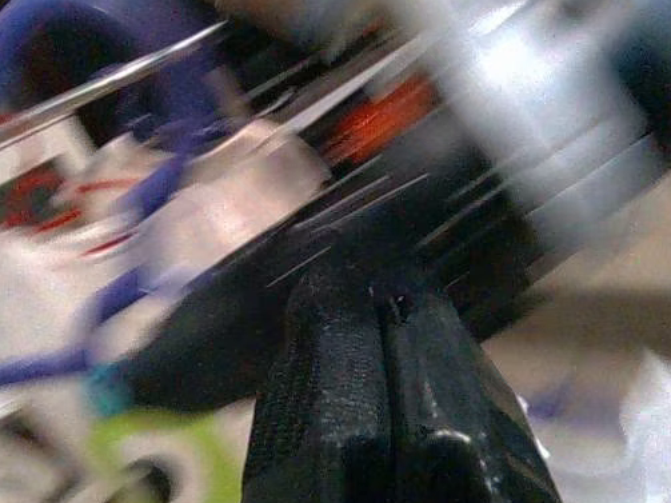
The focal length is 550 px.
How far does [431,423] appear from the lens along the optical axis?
2.30 inches

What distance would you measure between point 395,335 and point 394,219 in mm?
34

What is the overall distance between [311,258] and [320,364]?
0.037 metres

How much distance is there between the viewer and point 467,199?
0.098 meters

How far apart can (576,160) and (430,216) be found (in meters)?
0.028

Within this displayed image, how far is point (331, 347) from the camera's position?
0.219 feet

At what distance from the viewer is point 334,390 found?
0.061 meters

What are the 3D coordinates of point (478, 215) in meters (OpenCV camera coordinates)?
(0.026, -0.007, 0.099)

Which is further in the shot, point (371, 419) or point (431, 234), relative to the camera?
point (431, 234)

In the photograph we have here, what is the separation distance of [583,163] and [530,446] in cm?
5.6

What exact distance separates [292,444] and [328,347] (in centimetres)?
1.3

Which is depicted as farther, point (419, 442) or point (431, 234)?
point (431, 234)

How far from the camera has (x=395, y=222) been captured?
10.0 cm

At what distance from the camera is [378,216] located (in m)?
0.100

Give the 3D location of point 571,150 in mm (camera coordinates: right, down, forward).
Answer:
(42, -18, 97)

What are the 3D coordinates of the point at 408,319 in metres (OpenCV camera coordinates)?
(0.010, 0.009, 0.072)

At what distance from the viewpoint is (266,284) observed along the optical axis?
10.2cm

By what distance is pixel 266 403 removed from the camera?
65 millimetres

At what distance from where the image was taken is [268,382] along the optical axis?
2.68 inches
